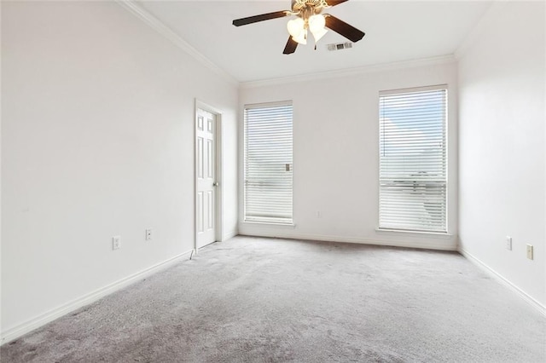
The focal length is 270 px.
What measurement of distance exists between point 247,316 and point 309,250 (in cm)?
194

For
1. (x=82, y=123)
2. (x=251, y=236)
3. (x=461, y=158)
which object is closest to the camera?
(x=82, y=123)

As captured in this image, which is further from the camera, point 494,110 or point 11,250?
point 494,110

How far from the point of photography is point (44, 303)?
196cm

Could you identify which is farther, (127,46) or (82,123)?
(127,46)

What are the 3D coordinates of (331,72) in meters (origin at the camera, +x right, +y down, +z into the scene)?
(0.95, -1.77, 4.32)

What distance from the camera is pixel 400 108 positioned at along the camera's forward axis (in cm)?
411

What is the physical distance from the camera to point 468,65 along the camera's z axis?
343cm

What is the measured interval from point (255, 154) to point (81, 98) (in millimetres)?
2970

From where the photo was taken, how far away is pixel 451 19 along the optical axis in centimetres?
290

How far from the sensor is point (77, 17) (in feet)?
7.12

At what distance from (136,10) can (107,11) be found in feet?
1.01

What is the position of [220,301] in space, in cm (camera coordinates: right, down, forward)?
(-46, 104, 231)

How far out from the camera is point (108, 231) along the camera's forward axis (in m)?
2.47

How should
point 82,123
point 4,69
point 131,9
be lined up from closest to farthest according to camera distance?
point 4,69 < point 82,123 < point 131,9

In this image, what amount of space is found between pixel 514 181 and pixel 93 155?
3784 millimetres

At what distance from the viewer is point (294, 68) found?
4.21m

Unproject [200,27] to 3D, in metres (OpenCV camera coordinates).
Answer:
(-0.83, -1.76, 3.04)

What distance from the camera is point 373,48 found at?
3.54 m

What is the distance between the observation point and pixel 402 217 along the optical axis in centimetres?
411

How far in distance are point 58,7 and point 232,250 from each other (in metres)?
3.17

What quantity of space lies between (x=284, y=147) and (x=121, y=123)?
270 cm

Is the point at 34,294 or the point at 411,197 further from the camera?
the point at 411,197
